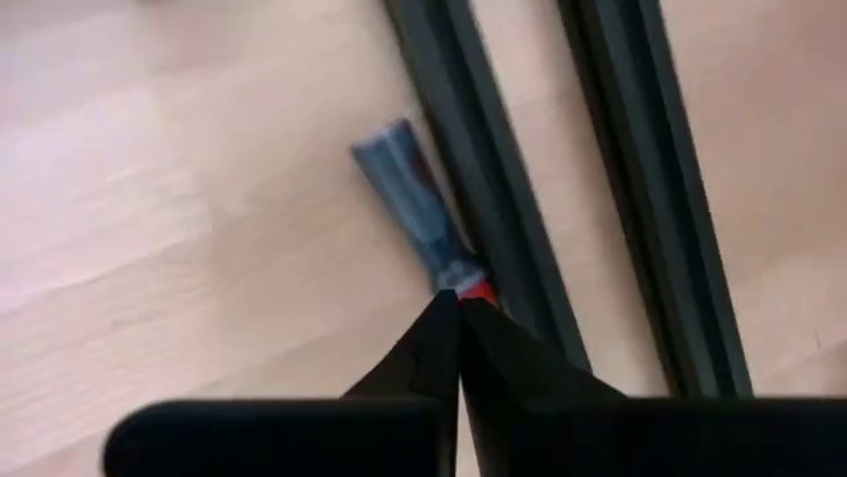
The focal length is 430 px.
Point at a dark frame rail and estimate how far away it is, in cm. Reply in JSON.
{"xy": [503, 224], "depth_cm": 13.4}
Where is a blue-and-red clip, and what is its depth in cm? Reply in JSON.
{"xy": [413, 213], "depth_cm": 13.3}
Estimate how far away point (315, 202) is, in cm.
13.9
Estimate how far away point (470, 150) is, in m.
0.128
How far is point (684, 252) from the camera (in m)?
0.143
